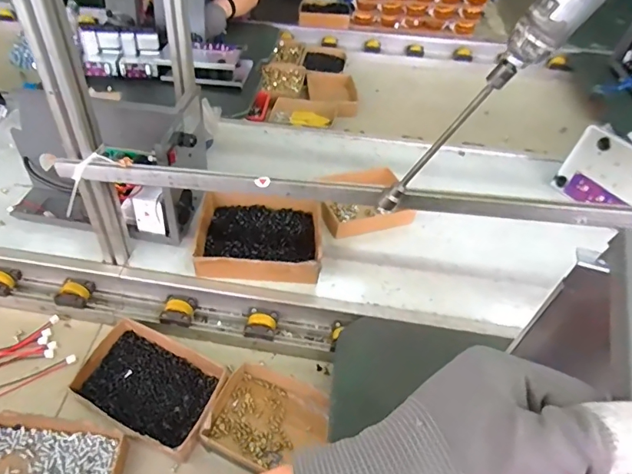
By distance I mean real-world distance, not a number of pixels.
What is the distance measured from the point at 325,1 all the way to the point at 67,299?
1.457 meters

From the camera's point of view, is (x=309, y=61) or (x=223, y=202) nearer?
(x=223, y=202)

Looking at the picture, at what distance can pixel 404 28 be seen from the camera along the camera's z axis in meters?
1.673

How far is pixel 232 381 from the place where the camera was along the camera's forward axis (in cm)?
72.2

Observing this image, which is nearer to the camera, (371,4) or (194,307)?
(194,307)

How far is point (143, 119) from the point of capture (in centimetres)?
82.8

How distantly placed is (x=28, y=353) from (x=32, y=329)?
0.046 metres

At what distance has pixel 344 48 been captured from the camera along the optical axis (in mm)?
1624

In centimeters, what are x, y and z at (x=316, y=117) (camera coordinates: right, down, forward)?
(-0.4, -34.9, 135.6)

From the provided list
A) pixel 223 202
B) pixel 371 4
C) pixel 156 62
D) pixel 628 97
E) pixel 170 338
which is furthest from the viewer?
pixel 371 4

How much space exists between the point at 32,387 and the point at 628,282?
80.4cm

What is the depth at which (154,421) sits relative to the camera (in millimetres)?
679

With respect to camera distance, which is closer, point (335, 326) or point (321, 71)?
point (335, 326)

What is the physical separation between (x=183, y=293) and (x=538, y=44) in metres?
0.634

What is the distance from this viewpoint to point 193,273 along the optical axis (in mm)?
805

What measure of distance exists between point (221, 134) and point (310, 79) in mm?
482

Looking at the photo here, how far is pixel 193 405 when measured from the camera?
0.704 meters

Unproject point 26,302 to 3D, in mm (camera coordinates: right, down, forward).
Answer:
(-543, 122, 798)

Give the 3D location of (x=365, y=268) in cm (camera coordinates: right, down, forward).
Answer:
(8.7, 5.8, 85.7)

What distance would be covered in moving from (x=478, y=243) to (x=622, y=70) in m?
0.969

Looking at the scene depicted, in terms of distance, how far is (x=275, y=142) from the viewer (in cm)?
111.7

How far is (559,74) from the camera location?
64.76 inches

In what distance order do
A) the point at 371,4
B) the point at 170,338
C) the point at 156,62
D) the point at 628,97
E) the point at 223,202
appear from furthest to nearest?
1. the point at 371,4
2. the point at 628,97
3. the point at 156,62
4. the point at 223,202
5. the point at 170,338
